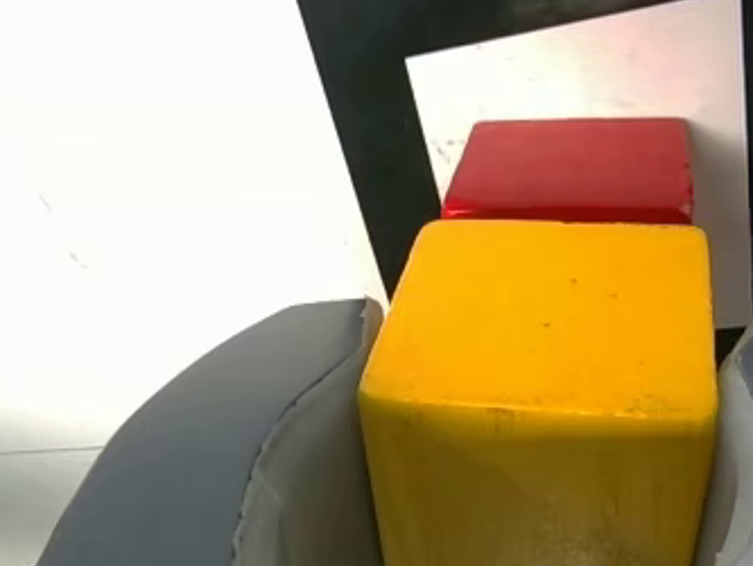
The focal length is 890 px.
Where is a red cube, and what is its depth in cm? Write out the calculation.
Location: (580, 168)
Opposite edges: (455, 170), (690, 170)
Size in the image = 690 - 455 = 235 px
Actual size ≈ 4.0 cm
Distance from the camera = focal length * actual size / size in the image = 890 * 4.0 / 235 = 15.1 cm
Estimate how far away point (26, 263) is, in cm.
22.6
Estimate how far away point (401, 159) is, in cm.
18.5
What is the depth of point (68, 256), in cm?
22.1
